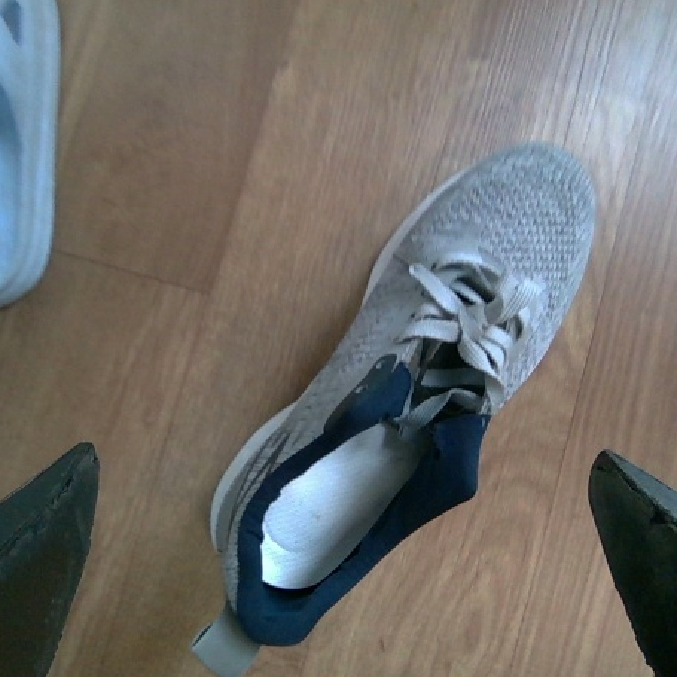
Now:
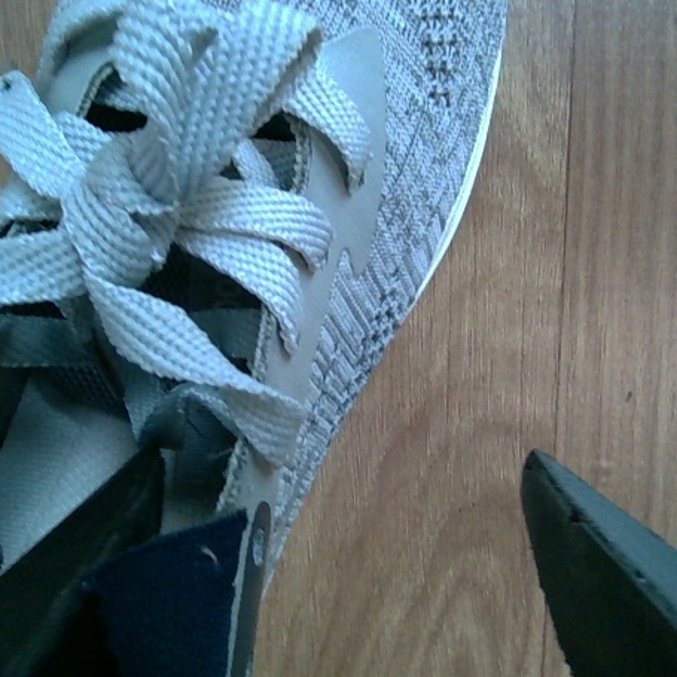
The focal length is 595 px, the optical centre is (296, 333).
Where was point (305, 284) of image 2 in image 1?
[503, 363]
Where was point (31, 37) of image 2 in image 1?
[354, 228]
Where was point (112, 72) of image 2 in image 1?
[459, 278]
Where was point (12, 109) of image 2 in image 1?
[430, 281]
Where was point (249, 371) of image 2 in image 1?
[487, 382]
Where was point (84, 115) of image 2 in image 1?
[449, 289]
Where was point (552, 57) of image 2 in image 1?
[589, 310]
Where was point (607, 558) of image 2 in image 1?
on the gripper
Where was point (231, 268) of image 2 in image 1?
[492, 349]
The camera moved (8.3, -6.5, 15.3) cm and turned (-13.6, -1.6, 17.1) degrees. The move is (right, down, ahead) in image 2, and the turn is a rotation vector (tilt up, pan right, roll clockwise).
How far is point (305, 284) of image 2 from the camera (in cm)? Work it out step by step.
Same point in image 1: (503, 363)
Lens distortion: small
Without the rotation = (503, 363) rotated by (13.6, 1.6, -17.1) degrees = (506, 154)
Shift in x = 506 − 305 = 201 px
Pixels from centre = 506 − 296 = 210 px
Depth = (focal length × move right − pixels from centre × move ahead) ÷ shift = (595 × 8.3 − 210 × 15.3) ÷ 201 = (4938.5 − 3213) ÷ 201 = 1725.5 ÷ 201 = 8.6 cm
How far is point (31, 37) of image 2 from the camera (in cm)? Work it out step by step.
Same point in image 1: (354, 228)
Lens distortion: small
Without the rotation = (354, 228) rotated by (13.6, 1.6, -17.1) degrees = (317, 58)
Shift in x = 317 − 31 = 286 px
Pixels from centre = 317 − 296 = 21 px
Depth = (focal length × move right − pixels from centre × move ahead) ÷ shift = (595 × 8.3 − 21 × 15.3) ÷ 286 = (4938.5 − 321.3) ÷ 286 = 4617.2 ÷ 286 = 16.1 cm
